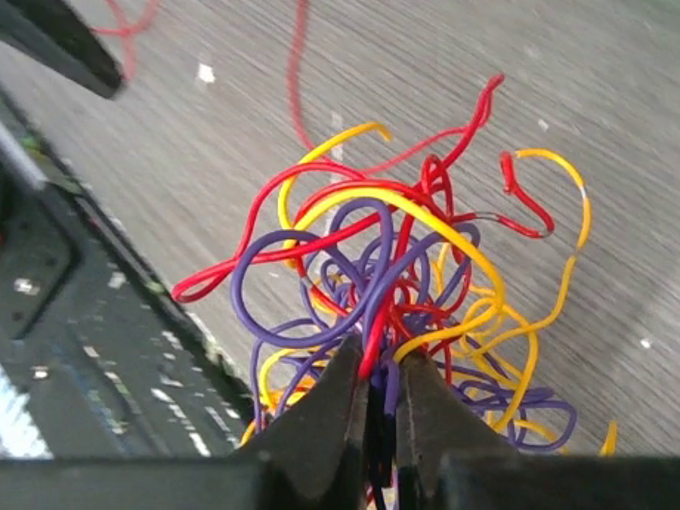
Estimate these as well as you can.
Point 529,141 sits 0.256 m from the camera.
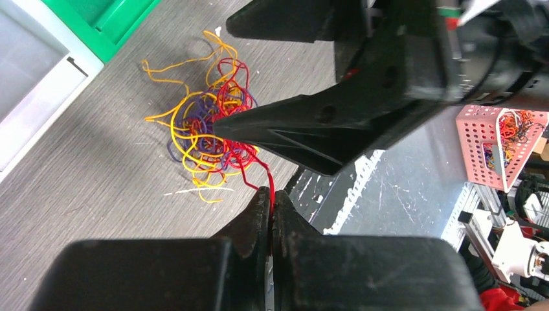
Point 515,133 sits 0.700 m from the camera.
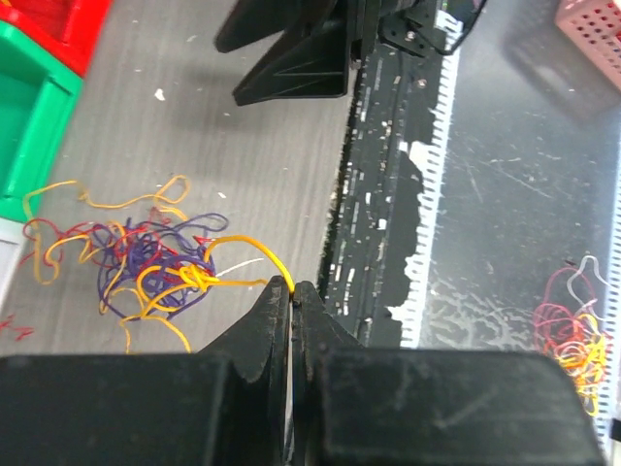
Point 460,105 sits 0.530 m from the camera.
